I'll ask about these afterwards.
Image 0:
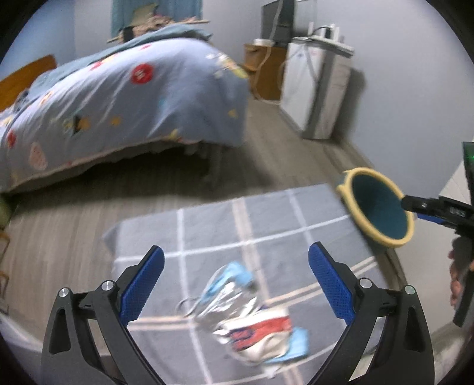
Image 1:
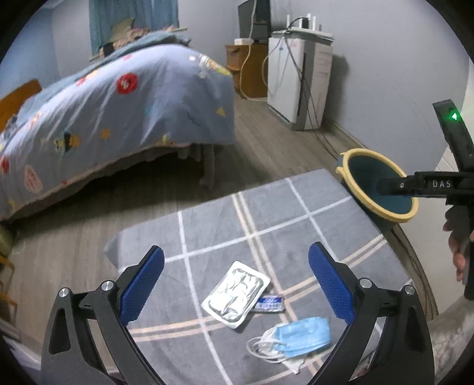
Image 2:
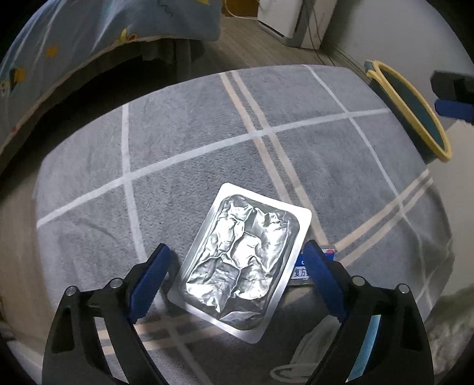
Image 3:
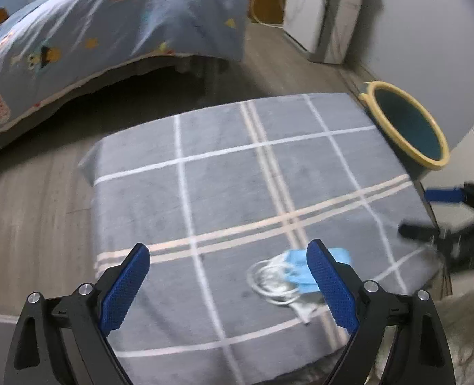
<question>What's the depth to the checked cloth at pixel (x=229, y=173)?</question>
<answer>The camera is separated from the checked cloth at pixel (x=229, y=173) by 292 millimetres.</answer>
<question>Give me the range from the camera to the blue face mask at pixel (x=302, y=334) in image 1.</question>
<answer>The image puts the blue face mask at pixel (x=302, y=334) in image 1 at a depth of 179 millimetres.</answer>
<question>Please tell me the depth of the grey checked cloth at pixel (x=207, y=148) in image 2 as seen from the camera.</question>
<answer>The distance between the lens and the grey checked cloth at pixel (x=207, y=148) in image 2 is 148 millimetres.</answer>
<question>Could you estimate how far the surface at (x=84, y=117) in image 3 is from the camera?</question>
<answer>Relative to the camera, the surface at (x=84, y=117) in image 3 sits at a depth of 656 millimetres.</answer>
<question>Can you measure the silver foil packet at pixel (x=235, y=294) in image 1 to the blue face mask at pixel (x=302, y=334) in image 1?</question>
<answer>Straight-line distance, the silver foil packet at pixel (x=235, y=294) in image 1 to the blue face mask at pixel (x=302, y=334) in image 1: 120 millimetres.</answer>
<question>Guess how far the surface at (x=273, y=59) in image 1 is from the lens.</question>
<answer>The distance from the camera to the surface at (x=273, y=59) in image 1 is 924 millimetres.</answer>
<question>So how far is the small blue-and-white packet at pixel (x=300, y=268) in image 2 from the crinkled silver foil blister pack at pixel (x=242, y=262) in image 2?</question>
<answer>The segment joining the small blue-and-white packet at pixel (x=300, y=268) in image 2 and the crinkled silver foil blister pack at pixel (x=242, y=262) in image 2 has a length of 44 millimetres.</answer>
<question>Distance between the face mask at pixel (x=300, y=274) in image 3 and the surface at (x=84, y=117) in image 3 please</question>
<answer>distance from the face mask at pixel (x=300, y=274) in image 3 to the surface at (x=84, y=117) in image 3 is roughly 912 millimetres</answer>
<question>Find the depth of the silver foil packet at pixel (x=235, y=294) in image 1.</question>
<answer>Along the camera's viewing axis, the silver foil packet at pixel (x=235, y=294) in image 1 is 253 millimetres out.</answer>
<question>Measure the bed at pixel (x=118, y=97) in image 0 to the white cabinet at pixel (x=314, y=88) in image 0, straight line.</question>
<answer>Straight-line distance, the bed at pixel (x=118, y=97) in image 0 to the white cabinet at pixel (x=314, y=88) in image 0: 907 millimetres.</answer>
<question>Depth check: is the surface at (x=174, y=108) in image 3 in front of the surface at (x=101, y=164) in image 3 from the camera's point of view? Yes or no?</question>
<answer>no</answer>
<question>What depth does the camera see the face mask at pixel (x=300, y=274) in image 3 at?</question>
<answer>The face mask at pixel (x=300, y=274) in image 3 has a depth from the camera of 196 millimetres.</answer>
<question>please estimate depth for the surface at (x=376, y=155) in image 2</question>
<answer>The surface at (x=376, y=155) in image 2 sits 164 millimetres from the camera.</answer>
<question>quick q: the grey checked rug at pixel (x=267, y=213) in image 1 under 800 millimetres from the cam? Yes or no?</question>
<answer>yes</answer>
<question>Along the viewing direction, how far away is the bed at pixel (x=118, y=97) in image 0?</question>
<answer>From the look of it, the bed at pixel (x=118, y=97) in image 0 is 444 millimetres from the camera.</answer>
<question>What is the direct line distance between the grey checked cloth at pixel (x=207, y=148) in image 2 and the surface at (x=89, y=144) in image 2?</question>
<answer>The distance separating the grey checked cloth at pixel (x=207, y=148) in image 2 and the surface at (x=89, y=144) in image 2 is roughly 132 millimetres.</answer>
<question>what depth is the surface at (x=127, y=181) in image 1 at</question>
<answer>From the lens, the surface at (x=127, y=181) in image 1 is about 769 millimetres away.</answer>
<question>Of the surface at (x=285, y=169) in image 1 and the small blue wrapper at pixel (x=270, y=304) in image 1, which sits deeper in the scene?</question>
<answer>Measured from the camera, the farther of the surface at (x=285, y=169) in image 1 and the small blue wrapper at pixel (x=270, y=304) in image 1 is the surface at (x=285, y=169) in image 1.</answer>
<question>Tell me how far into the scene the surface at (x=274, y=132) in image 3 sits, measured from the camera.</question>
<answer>The range from the camera to the surface at (x=274, y=132) in image 3 is 329 millimetres.</answer>
